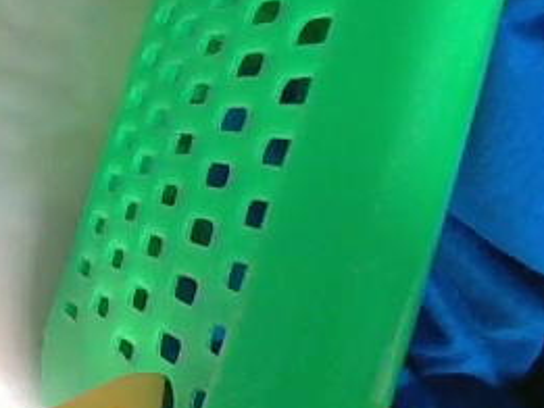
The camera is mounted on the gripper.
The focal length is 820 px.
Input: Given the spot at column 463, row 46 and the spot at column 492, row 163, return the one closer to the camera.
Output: the spot at column 463, row 46
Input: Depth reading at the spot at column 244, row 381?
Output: The depth is 6.2 centimeters.
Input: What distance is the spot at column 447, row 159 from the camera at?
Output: I'd say 6.3 centimeters.
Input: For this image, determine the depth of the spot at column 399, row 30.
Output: The camera is 6.3 centimeters from the spot at column 399, row 30.
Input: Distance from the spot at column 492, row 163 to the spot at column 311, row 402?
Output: The distance is about 8.3 centimeters.
